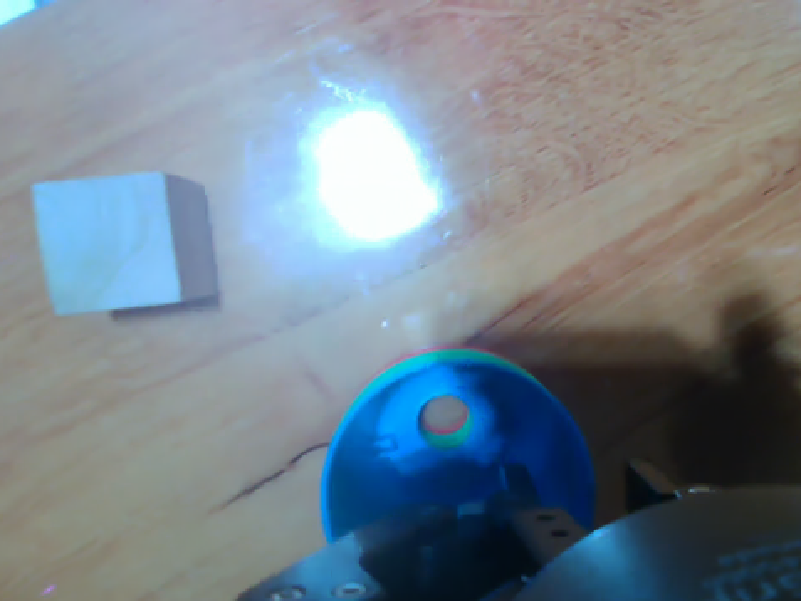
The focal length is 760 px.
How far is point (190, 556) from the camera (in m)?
0.334
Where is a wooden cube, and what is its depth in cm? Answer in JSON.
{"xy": [125, 234], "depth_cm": 27.5}
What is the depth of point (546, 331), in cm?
33.7
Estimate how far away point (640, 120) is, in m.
0.333
